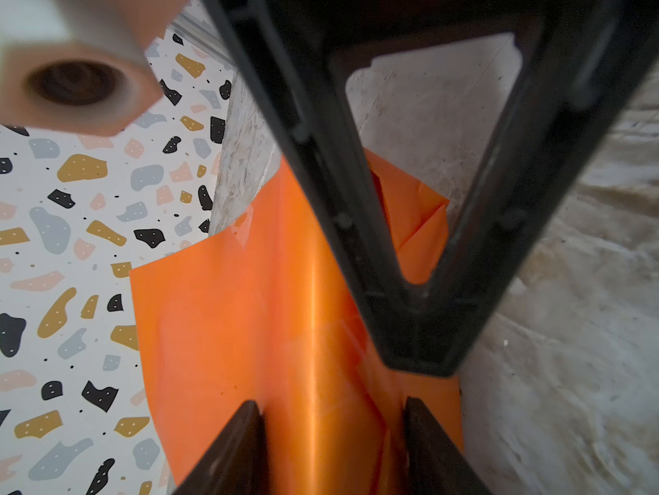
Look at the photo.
The depth of pixel 566,399 is 0.088 metres.
Between pixel 11,369 and pixel 496,429, the one that comes first in depth is pixel 496,429.
Between pixel 14,190 and pixel 297,450, the nearer to the camera turns out to be pixel 297,450.
From the lens, pixel 128,429 is about 0.404 metres away.
In this image, the depth of pixel 232,465 is roughly 0.068 metres.
Taking depth into account, pixel 566,399 and pixel 232,465 are 0.105 metres apart.
As the crow flies, pixel 128,429 to pixel 496,429 is 0.503 metres.
